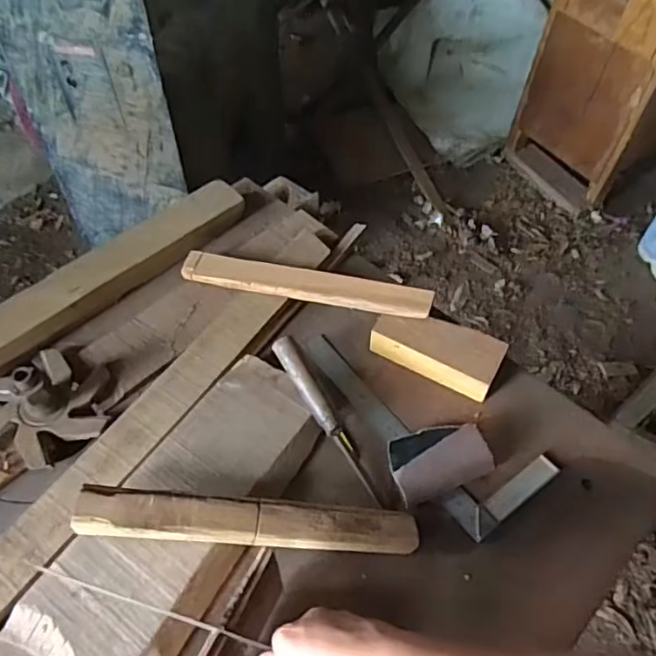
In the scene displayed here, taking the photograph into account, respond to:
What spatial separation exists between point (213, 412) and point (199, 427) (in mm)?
22

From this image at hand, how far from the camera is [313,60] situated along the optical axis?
2476 millimetres

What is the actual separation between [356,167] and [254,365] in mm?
1591

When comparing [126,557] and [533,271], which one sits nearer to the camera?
[126,557]

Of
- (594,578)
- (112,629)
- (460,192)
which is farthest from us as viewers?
(460,192)

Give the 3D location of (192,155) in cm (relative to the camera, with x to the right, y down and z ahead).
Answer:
(-30.6, -39.0, 134.0)

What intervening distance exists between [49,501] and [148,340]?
213 mm

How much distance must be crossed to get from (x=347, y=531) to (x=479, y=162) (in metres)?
1.88

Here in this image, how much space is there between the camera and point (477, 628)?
21.08 inches

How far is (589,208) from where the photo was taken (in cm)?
194.7

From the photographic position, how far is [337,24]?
7.937 feet

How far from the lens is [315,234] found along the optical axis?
2.614 ft

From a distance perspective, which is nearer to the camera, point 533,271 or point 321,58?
point 533,271

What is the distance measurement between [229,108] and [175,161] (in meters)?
0.19

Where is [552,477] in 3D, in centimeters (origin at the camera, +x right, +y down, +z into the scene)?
(23.7, 15.8, 60.4)

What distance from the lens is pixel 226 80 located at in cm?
136.5

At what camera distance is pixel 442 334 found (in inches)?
26.31

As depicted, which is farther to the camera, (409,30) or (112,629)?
(409,30)

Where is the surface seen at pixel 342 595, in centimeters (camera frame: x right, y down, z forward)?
(1.4, 25.1, 53.6)

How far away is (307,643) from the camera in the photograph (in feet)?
1.16

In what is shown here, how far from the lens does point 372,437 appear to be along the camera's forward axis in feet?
2.10

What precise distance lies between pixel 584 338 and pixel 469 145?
0.86m

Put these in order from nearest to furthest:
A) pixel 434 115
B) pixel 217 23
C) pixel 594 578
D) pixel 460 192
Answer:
pixel 594 578
pixel 217 23
pixel 460 192
pixel 434 115
